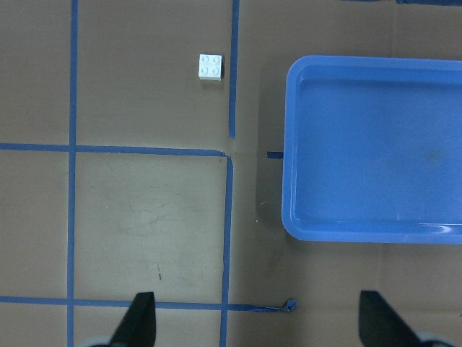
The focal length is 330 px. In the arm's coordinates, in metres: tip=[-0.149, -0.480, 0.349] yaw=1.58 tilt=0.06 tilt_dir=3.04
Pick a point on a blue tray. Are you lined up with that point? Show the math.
Blue tray: pixel (372, 144)
Going straight down, the gripper lands at: (239, 200)
Gap right in the picture ≈ 0.204 m
Gap up in the picture ≈ 0.085 m
Picture right, in the arm's axes = (cos(yaw), sin(yaw)) = (cos(1.58), sin(1.58)) = (-0.009, 1.000)
Picture up, in the arm's axes = (-sin(yaw), cos(yaw)) = (-1.000, -0.009)
Move = gap right × picture right + gap up × picture up = 0.204 × (-0.009, 1.000) + 0.085 × (-1.000, -0.009) = (-0.087, 0.203) m
Target = tip + move = (-0.149, -0.480) + (-0.087, 0.203) = (-0.236, -0.277) m
Distance to move = √((-0.087)² + 0.203²) = 0.221 m
Lined up (within 0.02 m)? 0.221 ≥ 0.02, so no
